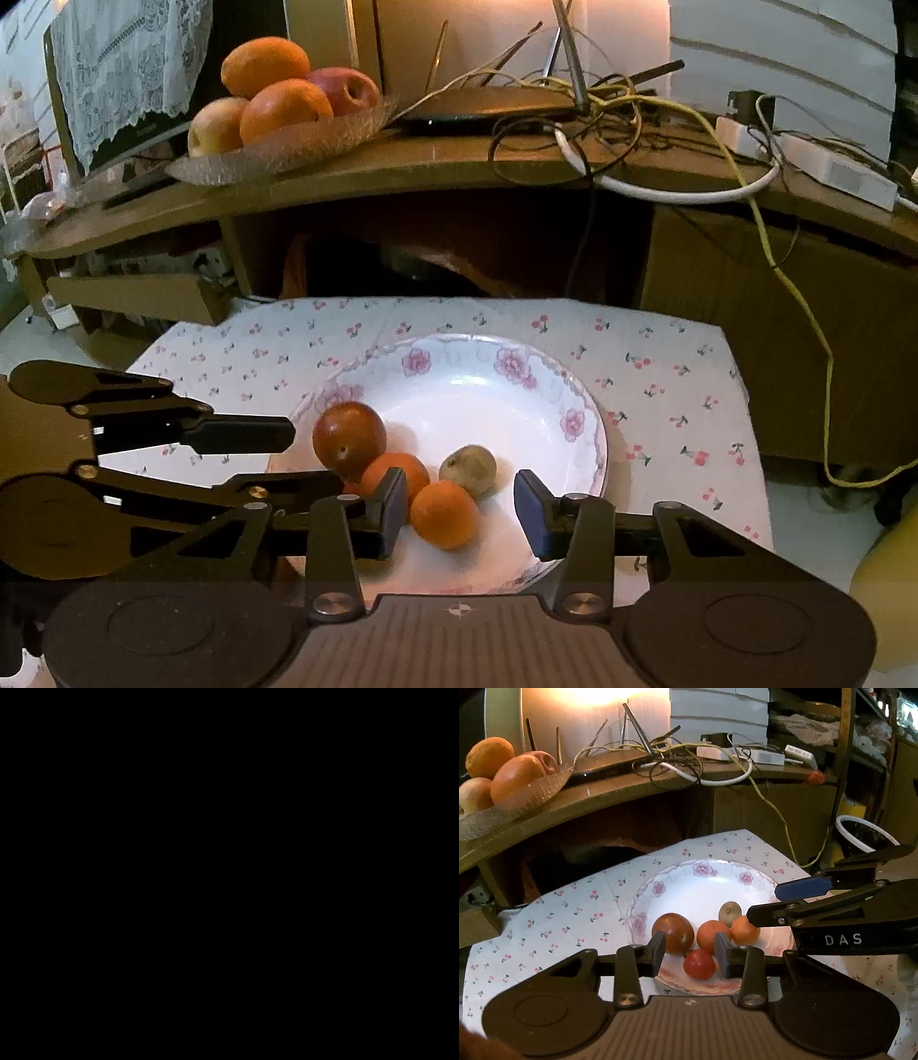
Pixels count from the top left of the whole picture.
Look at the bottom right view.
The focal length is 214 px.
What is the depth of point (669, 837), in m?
0.424
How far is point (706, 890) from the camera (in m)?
0.274
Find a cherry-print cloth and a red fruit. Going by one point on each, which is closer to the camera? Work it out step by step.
Cherry-print cloth: pixel (573, 917), depth ≈ 25.6 cm
Red fruit: pixel (699, 964), depth ≈ 17.9 cm
Comparison: 17.9 < 25.6
Answer: red fruit
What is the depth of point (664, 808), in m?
0.450
